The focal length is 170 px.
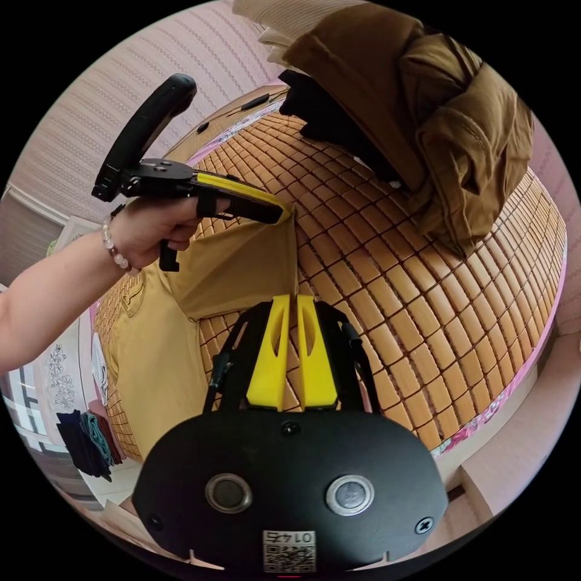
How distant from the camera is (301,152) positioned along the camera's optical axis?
8.77 inches

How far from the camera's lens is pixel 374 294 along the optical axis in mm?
146

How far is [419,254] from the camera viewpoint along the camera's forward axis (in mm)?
134

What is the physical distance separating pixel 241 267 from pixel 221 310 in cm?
6.5

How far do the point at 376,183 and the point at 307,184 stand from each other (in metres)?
0.091

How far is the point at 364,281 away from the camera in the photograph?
0.497ft

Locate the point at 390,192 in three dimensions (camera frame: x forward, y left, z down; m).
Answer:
(0.155, -0.114, -0.121)

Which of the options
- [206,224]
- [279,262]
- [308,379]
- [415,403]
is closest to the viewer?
[308,379]

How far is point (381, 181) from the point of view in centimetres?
15.8

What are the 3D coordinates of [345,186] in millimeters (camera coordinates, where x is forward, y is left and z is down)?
(179, -67, -137)

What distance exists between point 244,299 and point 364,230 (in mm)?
159

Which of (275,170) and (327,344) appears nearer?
(327,344)

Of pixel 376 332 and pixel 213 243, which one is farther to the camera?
pixel 213 243

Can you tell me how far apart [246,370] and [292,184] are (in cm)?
24.0

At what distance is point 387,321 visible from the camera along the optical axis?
13.7 centimetres

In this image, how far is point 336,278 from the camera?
6.43 inches

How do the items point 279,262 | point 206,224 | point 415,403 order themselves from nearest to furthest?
point 415,403
point 279,262
point 206,224

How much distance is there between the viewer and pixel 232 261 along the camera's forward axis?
0.708ft

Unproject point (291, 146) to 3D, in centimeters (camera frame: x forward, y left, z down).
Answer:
(23.6, 0.1, -27.1)

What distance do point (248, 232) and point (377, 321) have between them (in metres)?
0.185

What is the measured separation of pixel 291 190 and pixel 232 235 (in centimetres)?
10.4

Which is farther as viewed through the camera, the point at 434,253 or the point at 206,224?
the point at 206,224

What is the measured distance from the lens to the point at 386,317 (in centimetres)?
13.8
